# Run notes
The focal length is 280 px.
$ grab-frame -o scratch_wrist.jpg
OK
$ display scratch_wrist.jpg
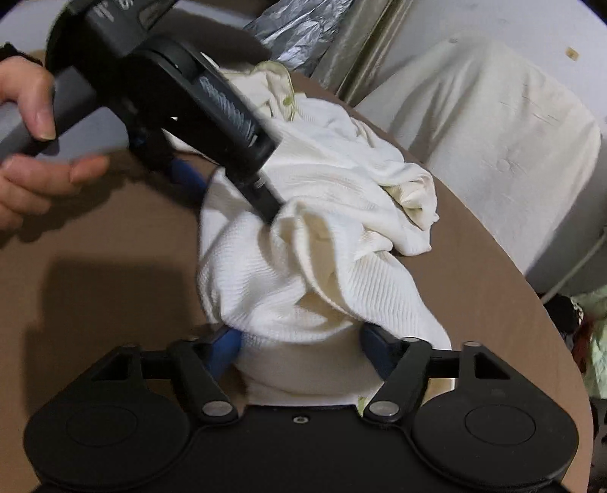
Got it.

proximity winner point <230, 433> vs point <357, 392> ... point <230, 433>
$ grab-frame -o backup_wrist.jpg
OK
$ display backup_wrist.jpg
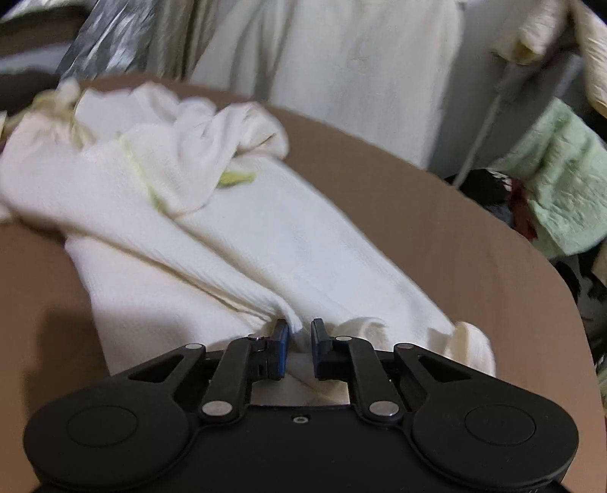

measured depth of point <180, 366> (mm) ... 75
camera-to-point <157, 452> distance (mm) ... 40
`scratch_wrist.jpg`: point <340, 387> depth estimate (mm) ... 127
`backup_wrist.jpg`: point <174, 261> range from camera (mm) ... 141
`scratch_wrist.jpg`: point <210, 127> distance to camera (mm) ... 118
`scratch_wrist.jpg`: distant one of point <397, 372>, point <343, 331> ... point <343, 331>
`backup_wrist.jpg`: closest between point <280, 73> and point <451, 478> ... point <451, 478>
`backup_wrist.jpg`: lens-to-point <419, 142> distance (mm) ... 642
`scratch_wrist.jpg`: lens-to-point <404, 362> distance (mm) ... 79
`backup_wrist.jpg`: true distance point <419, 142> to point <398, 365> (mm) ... 710
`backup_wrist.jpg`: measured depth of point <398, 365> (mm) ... 83
